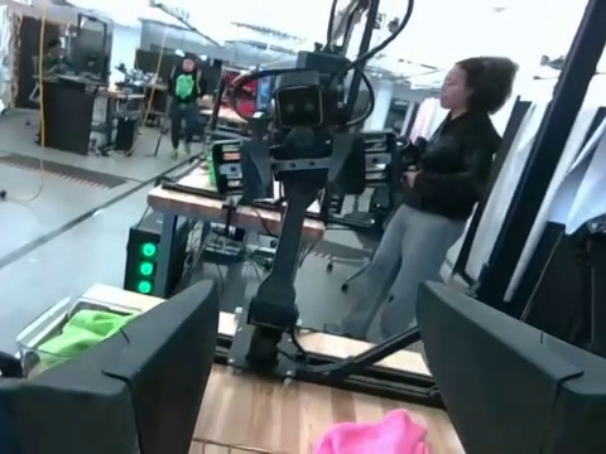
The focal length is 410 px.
sensor-to-point at <24, 376> distance: 23 inches
camera range to the point at <169, 273>: 80 inches
less depth (the point at <197, 375> vs the point at <309, 146>): the point at <197, 375>
